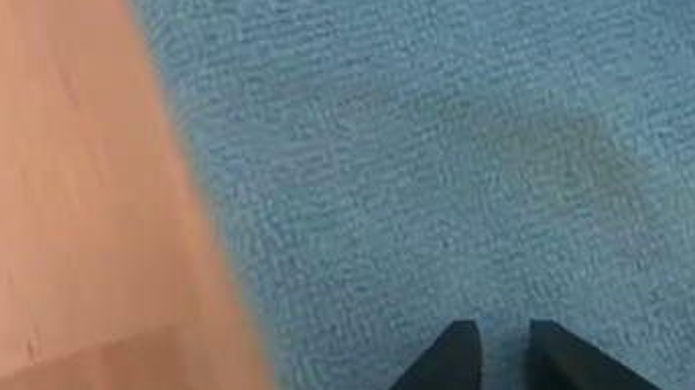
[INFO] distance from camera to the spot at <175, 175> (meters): 0.125
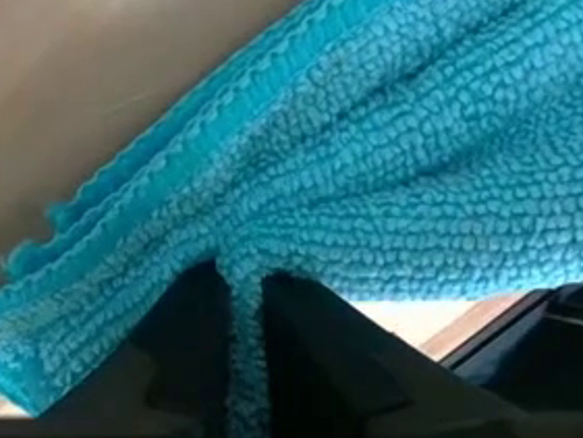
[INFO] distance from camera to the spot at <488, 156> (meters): 0.109
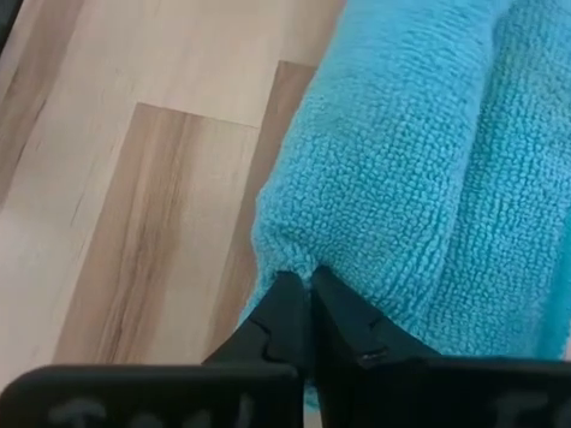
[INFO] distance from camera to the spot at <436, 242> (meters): 0.102
